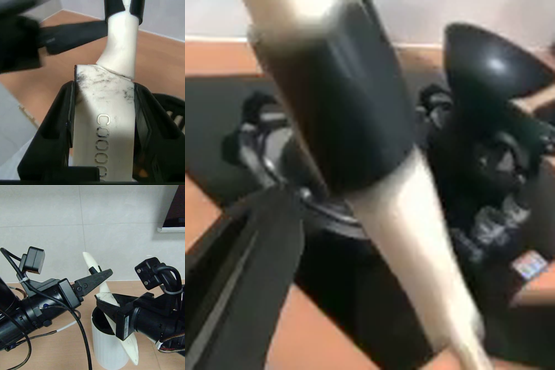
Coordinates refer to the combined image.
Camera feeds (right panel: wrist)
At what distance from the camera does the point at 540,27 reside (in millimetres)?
1304

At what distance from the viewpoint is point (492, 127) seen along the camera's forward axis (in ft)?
2.525

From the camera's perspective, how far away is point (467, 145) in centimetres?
78.1

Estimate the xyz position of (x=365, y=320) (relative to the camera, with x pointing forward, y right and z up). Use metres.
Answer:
(0.600, -0.002, -0.111)

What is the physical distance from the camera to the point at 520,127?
2.499 feet

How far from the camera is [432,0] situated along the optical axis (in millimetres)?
1002

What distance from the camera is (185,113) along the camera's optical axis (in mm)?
665

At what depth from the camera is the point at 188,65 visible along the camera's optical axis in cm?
72.5

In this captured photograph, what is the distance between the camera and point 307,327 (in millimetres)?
563

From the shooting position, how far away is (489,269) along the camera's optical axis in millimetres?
728

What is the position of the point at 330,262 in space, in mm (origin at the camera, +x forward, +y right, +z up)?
(632, -31, -66)
